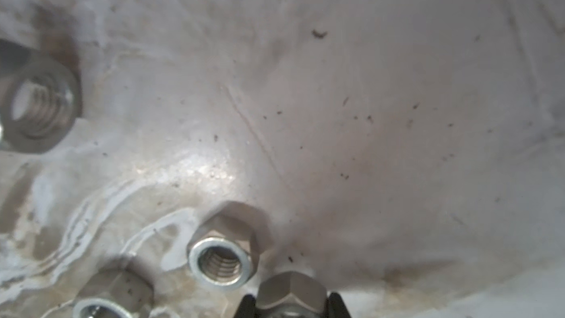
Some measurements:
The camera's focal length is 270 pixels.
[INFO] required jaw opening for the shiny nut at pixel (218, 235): 2.3 cm
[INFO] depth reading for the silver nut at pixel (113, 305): 9.6 cm
